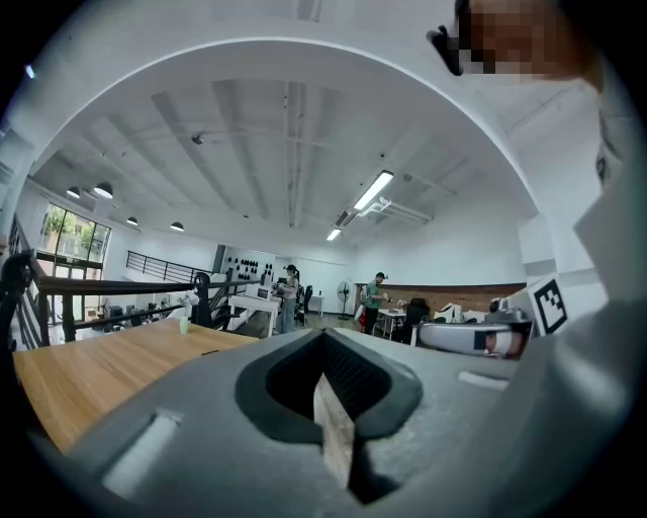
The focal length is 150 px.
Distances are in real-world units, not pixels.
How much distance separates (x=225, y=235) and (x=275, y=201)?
2856 mm

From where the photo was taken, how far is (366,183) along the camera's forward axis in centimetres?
311.3

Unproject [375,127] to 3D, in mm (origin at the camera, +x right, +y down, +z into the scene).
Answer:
(809, -1936, 1847)

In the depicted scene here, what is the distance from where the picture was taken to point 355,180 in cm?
317.3

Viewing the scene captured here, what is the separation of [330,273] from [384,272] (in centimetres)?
257.9

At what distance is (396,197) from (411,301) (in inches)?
95.11

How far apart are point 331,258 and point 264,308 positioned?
4414mm

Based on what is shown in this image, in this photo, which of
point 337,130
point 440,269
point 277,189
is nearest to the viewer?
point 337,130

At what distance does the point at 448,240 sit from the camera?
251.1cm

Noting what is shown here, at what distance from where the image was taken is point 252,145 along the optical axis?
2631 mm

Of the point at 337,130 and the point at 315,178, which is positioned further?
the point at 315,178

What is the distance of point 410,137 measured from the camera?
1737 millimetres

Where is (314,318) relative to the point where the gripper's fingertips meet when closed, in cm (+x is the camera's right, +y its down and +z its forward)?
(-26.4, 222.7, 528.0)

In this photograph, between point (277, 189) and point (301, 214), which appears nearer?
point (277, 189)

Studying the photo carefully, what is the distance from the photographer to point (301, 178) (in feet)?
10.799

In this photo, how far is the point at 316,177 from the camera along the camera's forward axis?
10.917 ft

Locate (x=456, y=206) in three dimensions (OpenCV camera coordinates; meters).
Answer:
(2.585, -0.948, 2.317)

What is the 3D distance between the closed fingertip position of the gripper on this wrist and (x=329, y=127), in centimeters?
281.1

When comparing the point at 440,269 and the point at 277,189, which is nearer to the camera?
the point at 440,269

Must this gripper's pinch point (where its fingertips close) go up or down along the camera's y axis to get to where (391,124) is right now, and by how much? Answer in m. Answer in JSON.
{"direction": "up", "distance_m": 1.974}

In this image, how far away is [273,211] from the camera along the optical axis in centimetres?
592.6

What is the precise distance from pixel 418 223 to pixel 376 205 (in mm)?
1164

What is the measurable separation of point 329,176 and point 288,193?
4.596 ft

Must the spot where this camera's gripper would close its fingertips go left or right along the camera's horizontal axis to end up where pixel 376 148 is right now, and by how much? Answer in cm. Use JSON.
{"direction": "right", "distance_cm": 92.1}

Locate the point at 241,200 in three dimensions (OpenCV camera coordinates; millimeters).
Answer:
(-3060, -2100, 5249)

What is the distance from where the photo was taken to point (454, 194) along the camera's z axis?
7.701 feet

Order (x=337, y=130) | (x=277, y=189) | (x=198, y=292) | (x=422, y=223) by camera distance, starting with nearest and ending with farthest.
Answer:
(x=198, y=292), (x=337, y=130), (x=422, y=223), (x=277, y=189)
